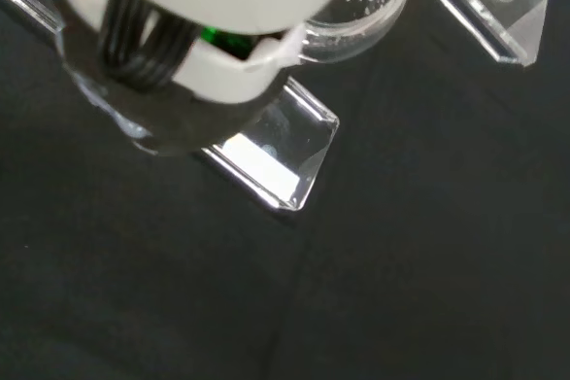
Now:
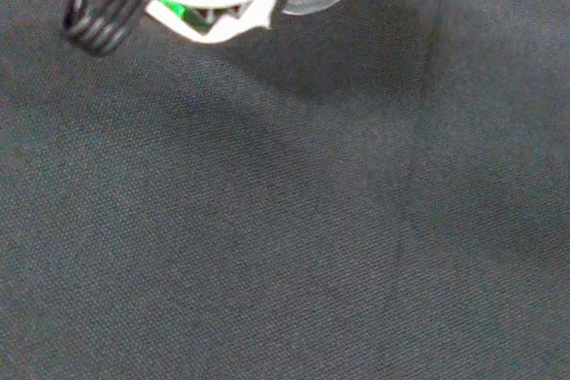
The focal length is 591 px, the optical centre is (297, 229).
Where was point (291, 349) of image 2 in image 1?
out of view
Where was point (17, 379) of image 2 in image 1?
out of view
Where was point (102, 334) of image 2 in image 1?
out of view
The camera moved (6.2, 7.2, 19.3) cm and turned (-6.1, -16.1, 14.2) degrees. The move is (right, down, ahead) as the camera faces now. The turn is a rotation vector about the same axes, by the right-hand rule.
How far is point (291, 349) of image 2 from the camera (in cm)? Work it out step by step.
Same point in image 1: out of view, so can't triangulate
Estimated depth ≈ 12.9 cm
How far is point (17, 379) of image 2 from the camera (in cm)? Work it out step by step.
Same point in image 1: out of view, so can't triangulate
Estimated depth ≈ 11.4 cm
